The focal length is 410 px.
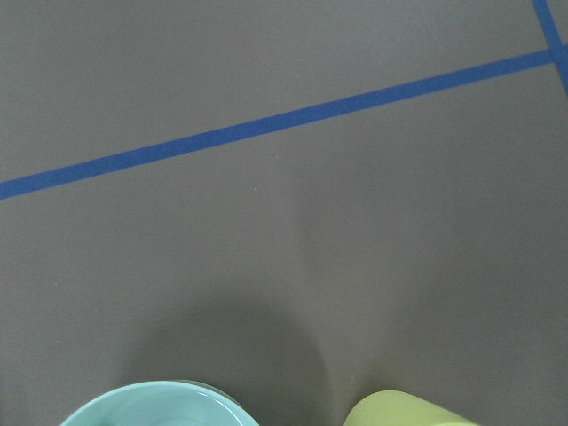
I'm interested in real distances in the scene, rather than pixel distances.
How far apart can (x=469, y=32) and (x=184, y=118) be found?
0.624 feet

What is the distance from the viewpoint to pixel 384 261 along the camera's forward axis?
0.243 m

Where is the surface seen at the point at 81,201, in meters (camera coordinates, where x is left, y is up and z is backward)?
(0.117, 0.008, -0.238)

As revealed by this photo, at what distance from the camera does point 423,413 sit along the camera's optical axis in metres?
0.176

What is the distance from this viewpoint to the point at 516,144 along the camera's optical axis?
258 millimetres

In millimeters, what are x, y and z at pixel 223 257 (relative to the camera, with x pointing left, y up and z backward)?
(35, -24, -238)

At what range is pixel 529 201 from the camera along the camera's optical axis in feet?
0.830

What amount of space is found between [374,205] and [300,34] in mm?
117

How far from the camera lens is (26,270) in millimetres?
231

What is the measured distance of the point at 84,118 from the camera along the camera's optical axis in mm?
245

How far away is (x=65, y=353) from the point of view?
0.226 meters

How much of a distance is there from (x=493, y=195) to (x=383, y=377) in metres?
0.127

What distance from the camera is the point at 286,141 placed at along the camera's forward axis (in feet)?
0.819

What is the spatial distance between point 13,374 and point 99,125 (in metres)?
0.147

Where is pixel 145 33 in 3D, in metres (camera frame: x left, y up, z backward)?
(0.085, 0.112, -0.254)

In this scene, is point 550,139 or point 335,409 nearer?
point 335,409

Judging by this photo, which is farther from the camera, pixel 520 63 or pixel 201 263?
pixel 520 63

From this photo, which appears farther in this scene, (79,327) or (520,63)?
(520,63)

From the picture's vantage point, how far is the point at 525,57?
0.873 ft

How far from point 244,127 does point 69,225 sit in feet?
0.380
